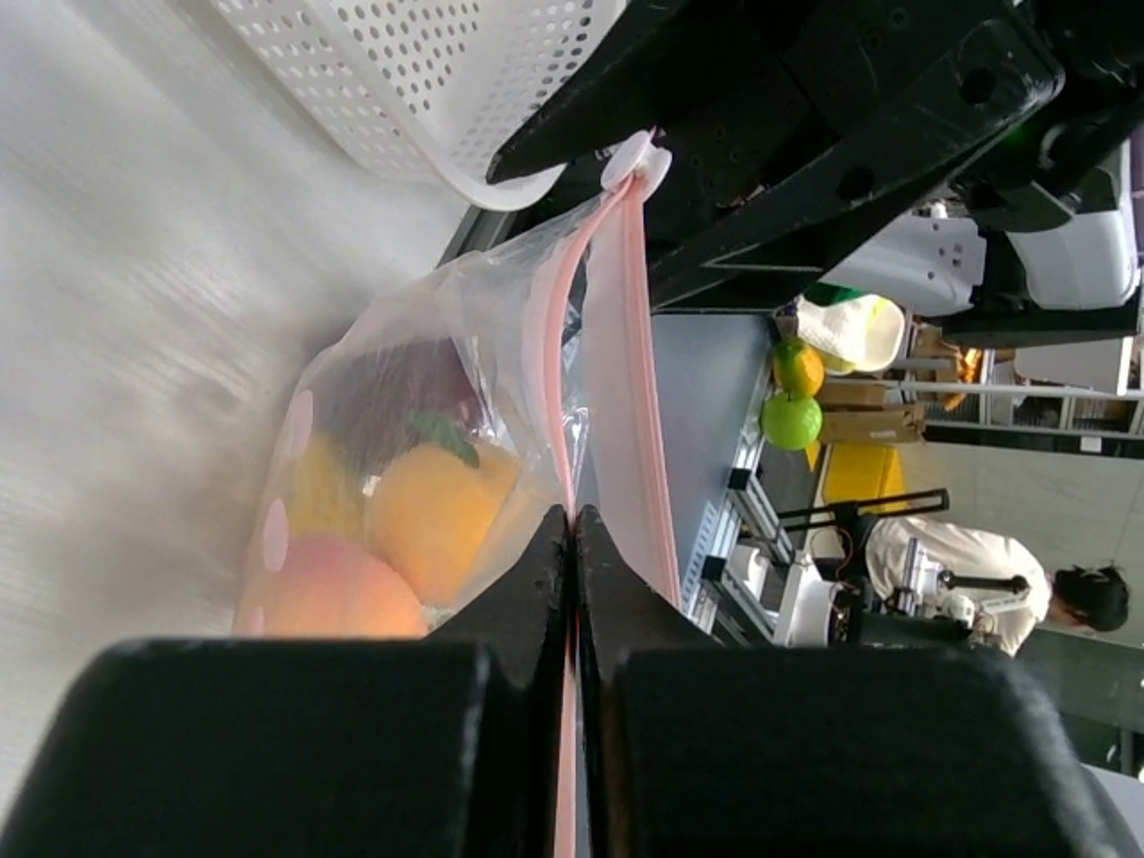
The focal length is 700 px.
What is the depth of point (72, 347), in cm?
27.3
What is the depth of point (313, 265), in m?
0.365
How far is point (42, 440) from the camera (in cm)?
26.6
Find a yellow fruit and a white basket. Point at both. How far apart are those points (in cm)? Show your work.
Yellow fruit: at (799, 374), depth: about 93.4 cm
White basket: at (419, 84), depth: about 41.2 cm
Offset across the image: about 41.4 cm
Depth offset = 93.4 - 41.2 = 52.2 cm
Total distance = sqrt(offset across the image^2 + depth offset^2) = sqrt(41.4^2 + 52.2^2) = 66.6 cm
